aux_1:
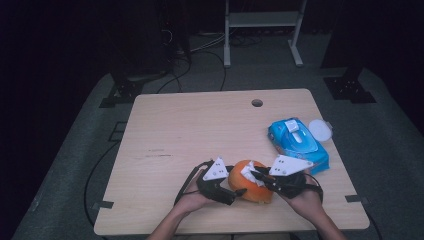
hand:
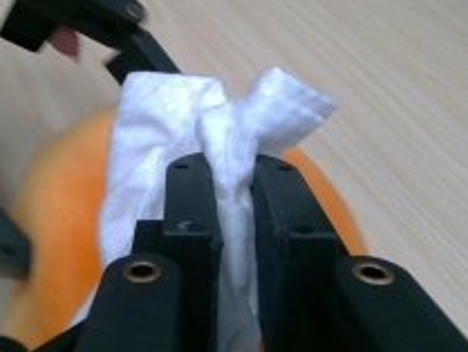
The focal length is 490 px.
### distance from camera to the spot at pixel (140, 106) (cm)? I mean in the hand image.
11.6 centimeters.

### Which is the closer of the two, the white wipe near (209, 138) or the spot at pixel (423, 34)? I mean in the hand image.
The white wipe near (209, 138).

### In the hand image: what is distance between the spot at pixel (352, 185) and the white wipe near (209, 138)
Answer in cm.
21.0 centimeters.

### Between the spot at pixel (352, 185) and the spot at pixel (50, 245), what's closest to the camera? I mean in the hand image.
The spot at pixel (50, 245).

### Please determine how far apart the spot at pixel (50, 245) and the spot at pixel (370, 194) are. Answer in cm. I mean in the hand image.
22.9 centimeters.

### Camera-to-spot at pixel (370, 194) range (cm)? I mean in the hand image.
29.8 centimeters.

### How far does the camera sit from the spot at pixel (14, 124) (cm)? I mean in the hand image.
25.9 centimeters.

